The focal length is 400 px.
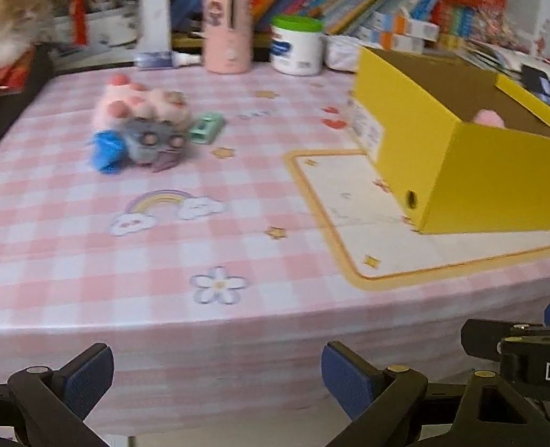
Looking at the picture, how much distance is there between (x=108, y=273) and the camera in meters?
0.285

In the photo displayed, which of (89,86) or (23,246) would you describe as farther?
(89,86)

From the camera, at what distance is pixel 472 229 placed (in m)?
0.374

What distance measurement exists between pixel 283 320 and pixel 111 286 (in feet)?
0.425

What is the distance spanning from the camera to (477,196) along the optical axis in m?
0.346

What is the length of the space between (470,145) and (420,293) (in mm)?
130

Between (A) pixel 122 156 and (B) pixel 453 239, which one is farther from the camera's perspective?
(A) pixel 122 156

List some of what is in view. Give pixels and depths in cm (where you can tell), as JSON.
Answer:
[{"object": "counter", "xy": [122, 269], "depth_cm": 29.0}, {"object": "yellow box", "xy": [484, 173], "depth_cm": 32.8}, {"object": "pink plush", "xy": [490, 118]}]

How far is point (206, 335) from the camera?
0.268 metres

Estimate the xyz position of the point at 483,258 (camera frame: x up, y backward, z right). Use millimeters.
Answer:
(-30, -350, 204)

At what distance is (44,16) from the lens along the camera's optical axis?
0.568 meters

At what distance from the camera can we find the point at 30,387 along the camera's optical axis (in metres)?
0.075

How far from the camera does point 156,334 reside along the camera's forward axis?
0.259m

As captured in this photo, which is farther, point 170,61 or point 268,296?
point 170,61

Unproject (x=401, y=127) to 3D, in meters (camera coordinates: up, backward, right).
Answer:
(0.098, -0.383, 0.130)

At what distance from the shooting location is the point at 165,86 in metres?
0.603

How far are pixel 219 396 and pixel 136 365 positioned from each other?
0.076 metres

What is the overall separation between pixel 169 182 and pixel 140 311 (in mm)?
162
